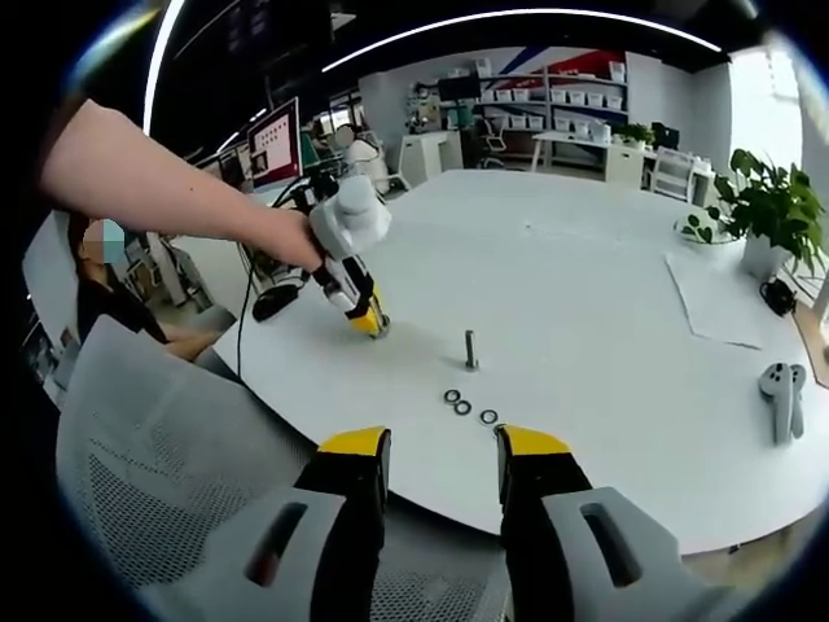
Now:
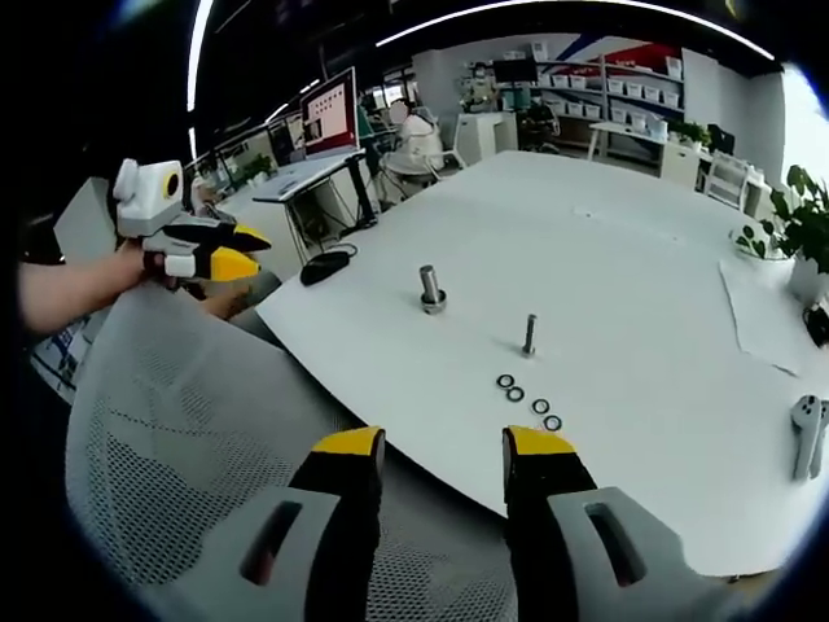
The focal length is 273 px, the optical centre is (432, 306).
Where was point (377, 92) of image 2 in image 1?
[324, 118]
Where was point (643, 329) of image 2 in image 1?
[587, 330]
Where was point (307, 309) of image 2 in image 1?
[262, 343]
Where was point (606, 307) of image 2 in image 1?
[548, 314]
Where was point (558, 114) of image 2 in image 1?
[502, 128]
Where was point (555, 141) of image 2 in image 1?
[499, 156]
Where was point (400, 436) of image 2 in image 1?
hidden
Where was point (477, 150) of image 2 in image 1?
[422, 171]
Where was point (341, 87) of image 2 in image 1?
[285, 118]
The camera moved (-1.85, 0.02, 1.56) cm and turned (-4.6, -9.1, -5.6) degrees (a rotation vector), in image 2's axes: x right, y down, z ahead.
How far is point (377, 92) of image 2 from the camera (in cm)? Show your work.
Same point in image 1: (324, 118)
Lens distortion: too large to triangulate
Depth by eye ≈ 416.2 cm
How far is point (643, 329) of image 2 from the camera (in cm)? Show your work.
Same point in image 1: (587, 330)
Lens distortion: too large to triangulate
Depth by eye ≈ 28.7 cm
